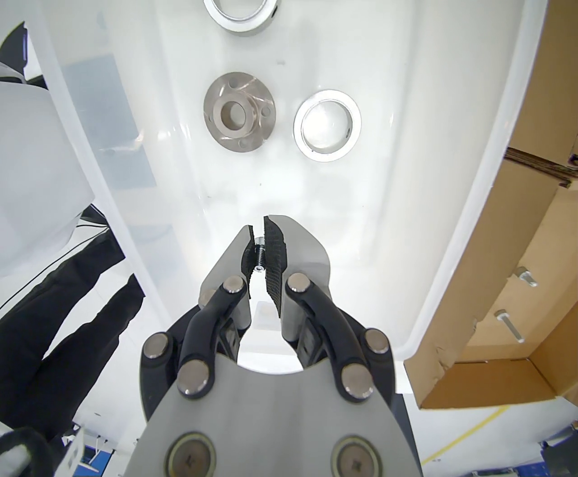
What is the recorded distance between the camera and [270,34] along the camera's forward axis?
14.2cm

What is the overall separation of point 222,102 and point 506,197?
21.8 cm

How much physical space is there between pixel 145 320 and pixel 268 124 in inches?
66.68

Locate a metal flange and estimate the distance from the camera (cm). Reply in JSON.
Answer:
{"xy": [239, 118], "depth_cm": 15.6}

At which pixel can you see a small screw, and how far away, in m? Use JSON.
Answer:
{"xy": [259, 257], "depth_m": 0.123}

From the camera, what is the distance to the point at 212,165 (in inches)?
7.74

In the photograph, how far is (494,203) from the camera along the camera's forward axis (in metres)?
0.160

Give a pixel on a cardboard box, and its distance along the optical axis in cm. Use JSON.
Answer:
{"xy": [497, 384], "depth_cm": 27.4}

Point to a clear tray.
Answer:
(469, 225)

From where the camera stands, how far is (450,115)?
0.502 ft

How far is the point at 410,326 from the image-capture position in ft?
0.496

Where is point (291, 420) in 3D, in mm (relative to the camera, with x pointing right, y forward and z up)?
(3, 50, -45)

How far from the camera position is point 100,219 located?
67.4 centimetres

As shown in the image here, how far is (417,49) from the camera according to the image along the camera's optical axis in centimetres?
13.5

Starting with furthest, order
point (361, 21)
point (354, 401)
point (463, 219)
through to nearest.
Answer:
point (361, 21) > point (463, 219) > point (354, 401)

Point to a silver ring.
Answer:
[326,126]

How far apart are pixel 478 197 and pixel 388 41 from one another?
120 mm

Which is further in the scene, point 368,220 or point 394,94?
point 368,220

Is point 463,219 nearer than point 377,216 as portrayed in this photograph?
Yes

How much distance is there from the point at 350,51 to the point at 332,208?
0.120 m

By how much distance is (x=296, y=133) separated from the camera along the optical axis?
16.2 cm

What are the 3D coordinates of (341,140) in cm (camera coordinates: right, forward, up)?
(5.0, 17.0, 7.1)
